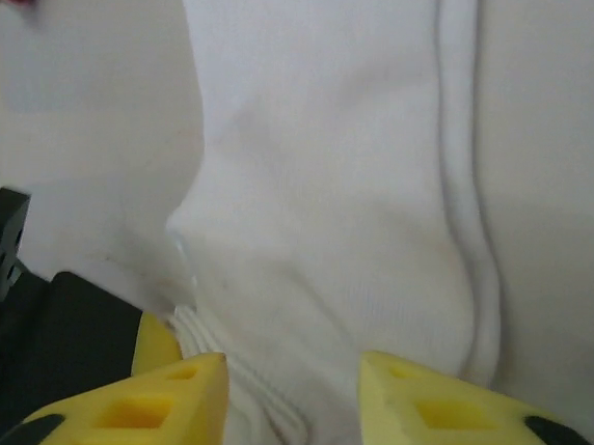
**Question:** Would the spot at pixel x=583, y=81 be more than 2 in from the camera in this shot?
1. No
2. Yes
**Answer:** 2. Yes

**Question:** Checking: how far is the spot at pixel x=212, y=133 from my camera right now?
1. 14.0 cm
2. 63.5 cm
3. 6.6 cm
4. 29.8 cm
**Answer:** 1. 14.0 cm

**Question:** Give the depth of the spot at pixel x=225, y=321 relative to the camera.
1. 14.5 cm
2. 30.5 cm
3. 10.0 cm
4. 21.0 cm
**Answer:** 1. 14.5 cm

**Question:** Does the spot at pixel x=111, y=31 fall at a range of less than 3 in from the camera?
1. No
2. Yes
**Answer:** 1. No

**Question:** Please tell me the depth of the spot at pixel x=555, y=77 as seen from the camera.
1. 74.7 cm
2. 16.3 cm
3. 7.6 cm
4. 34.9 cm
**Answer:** 3. 7.6 cm

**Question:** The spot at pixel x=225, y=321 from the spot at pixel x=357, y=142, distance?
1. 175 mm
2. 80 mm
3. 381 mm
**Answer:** 2. 80 mm

